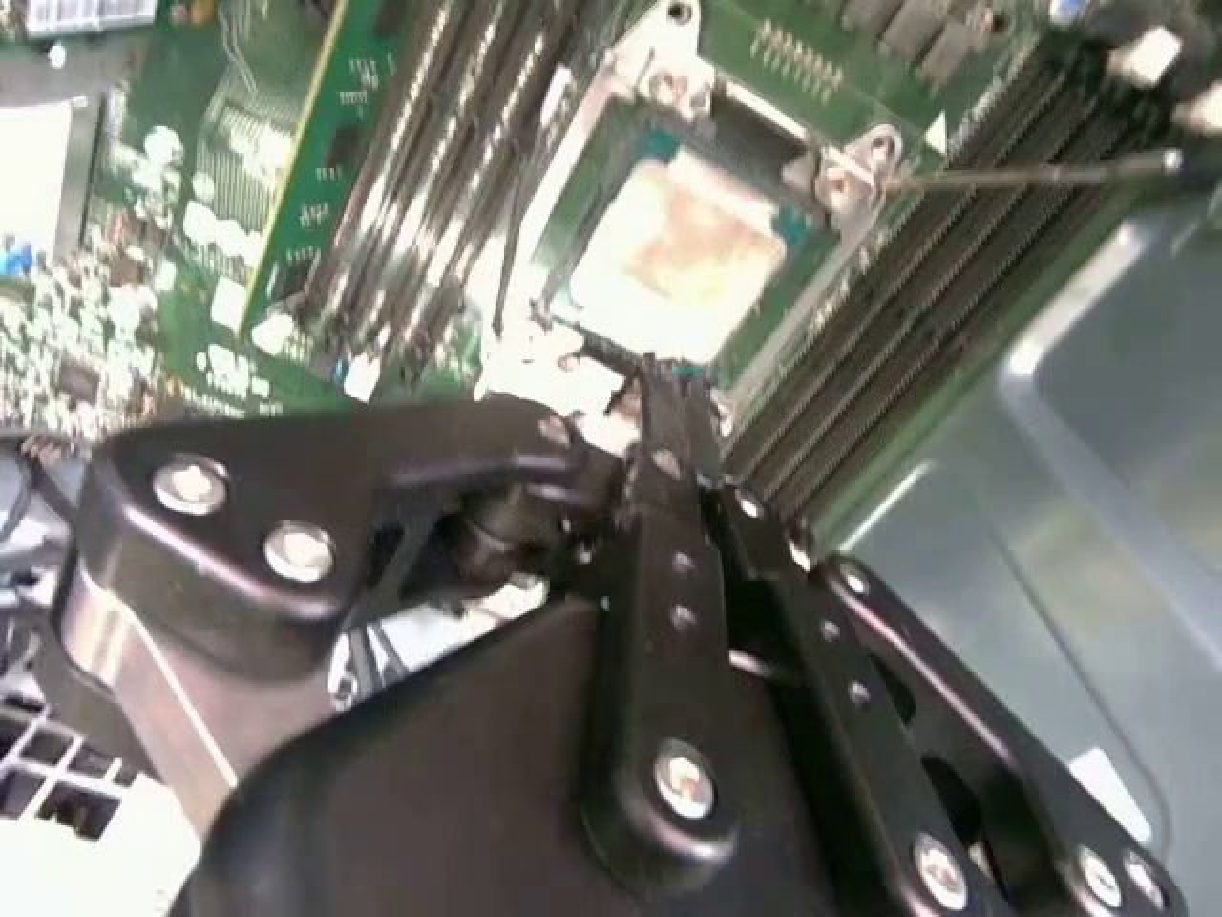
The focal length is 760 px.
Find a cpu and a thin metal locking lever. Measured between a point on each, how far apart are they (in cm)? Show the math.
Cpu: at (680, 245), depth ~ 18.2 cm
Thin metal locking lever: at (1020, 172), depth ~ 17.7 cm
Offset across the image ~ 8.2 cm
Depth offset = 18.2 - 17.7 = 0.5 cm
Total distance = sqrt(offset across the image**2 + depth offset**2) = sqrt(8.2**2 + 0.5**2) = 8.2 cm
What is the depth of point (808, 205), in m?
0.181
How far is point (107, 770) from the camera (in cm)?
22.8
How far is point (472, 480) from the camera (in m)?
0.099
